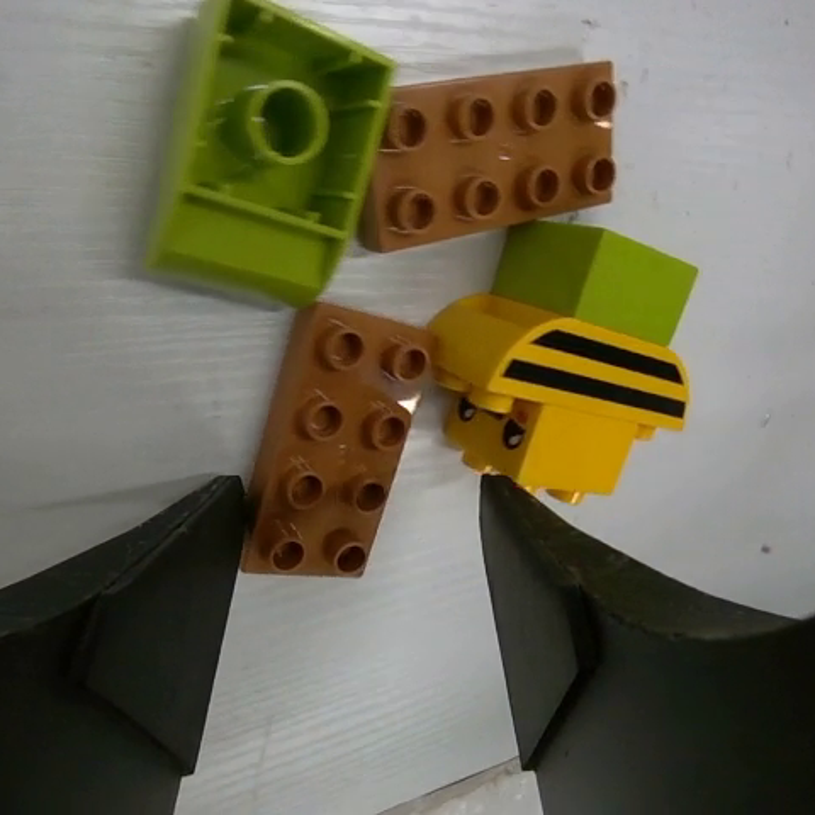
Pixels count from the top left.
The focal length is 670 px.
the lime brick at (267, 145)-the brown brick at (335, 438) closer to camera = the lime brick
the brown brick at (335, 438) grasp width = 3.2 centimetres
width (the green block at (595, 281)) = 1.9 centimetres
the green block at (595, 281) maximum length = 4.4 centimetres
longest extent of the brown brick at (335, 438) = 6.0 centimetres
